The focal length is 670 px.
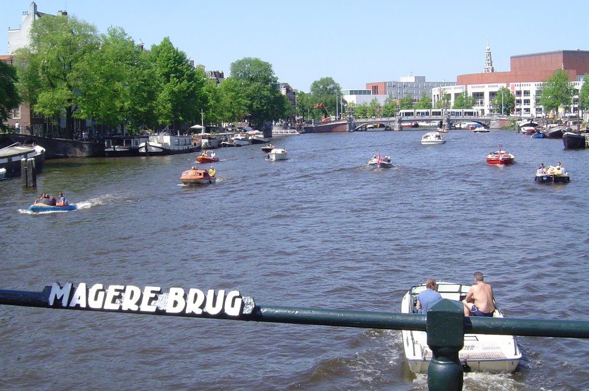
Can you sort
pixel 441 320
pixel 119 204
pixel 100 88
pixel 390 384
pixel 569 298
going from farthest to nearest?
pixel 100 88 → pixel 119 204 → pixel 569 298 → pixel 390 384 → pixel 441 320

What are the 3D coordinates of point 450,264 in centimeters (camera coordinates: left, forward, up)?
(-506, 2173, -223)

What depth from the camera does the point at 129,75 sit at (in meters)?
75.1

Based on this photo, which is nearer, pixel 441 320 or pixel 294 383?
pixel 441 320

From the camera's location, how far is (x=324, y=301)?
17.9 metres

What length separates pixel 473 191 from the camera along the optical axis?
40.7m

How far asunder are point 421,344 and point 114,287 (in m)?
10.3

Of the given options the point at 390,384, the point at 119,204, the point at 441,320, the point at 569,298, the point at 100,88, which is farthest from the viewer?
the point at 100,88

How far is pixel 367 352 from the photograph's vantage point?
566 inches

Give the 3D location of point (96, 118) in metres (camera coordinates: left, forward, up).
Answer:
(20.52, 69.62, 7.97)

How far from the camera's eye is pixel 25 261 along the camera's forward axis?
23.3 m

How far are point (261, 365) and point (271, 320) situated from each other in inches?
446

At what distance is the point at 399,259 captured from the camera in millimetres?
22531

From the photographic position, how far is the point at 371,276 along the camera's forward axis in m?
20.2

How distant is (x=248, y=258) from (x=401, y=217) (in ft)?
35.5

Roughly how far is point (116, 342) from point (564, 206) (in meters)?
26.0

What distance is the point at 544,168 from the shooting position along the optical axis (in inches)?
1752

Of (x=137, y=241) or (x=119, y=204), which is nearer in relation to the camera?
(x=137, y=241)

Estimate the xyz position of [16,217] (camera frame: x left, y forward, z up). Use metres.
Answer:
(13.66, 32.94, -1.06)

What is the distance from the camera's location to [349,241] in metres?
26.0

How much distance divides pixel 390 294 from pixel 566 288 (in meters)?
5.01

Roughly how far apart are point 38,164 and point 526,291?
142ft

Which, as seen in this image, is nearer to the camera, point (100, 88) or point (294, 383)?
point (294, 383)
